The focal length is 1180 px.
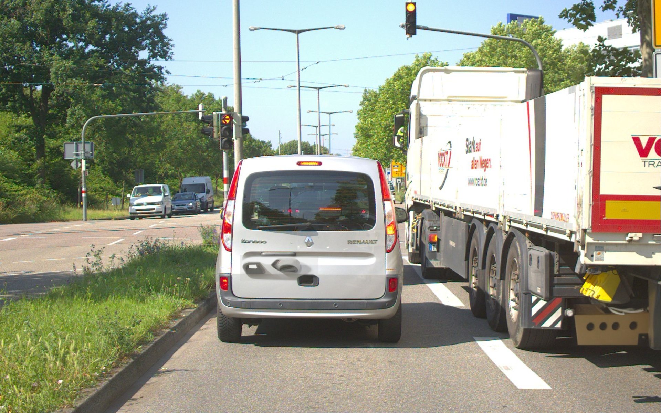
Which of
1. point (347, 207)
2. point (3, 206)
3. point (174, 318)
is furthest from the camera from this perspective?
point (3, 206)

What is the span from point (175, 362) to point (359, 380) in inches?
71.3

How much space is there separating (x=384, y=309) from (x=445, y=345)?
96 cm

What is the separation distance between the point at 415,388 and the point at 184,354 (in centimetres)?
261

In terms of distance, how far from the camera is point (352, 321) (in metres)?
10.8

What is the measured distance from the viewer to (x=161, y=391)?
8.70 m

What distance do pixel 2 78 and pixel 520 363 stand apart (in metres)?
72.9

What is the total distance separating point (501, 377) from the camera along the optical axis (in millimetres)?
9335

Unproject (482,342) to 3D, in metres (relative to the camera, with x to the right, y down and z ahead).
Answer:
(1.49, 1.34, 11.37)

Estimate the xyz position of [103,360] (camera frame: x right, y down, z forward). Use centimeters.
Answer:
(-162, 113, 850)

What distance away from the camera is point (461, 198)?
1529cm

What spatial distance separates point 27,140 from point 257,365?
2783 inches

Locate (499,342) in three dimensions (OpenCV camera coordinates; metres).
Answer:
(1.66, 1.35, 11.42)

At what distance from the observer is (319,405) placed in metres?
8.17

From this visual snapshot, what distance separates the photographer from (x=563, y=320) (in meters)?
10.2

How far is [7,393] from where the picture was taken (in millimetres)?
7131

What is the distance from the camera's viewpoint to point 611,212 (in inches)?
306

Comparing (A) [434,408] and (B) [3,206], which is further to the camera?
(B) [3,206]

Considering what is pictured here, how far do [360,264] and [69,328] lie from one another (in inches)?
107

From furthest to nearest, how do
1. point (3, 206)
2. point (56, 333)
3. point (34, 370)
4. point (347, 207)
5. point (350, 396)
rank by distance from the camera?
1. point (3, 206)
2. point (347, 207)
3. point (56, 333)
4. point (350, 396)
5. point (34, 370)

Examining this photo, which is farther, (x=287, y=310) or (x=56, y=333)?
(x=287, y=310)

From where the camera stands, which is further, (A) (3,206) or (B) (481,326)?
(A) (3,206)

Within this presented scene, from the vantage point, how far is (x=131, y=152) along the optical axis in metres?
76.3
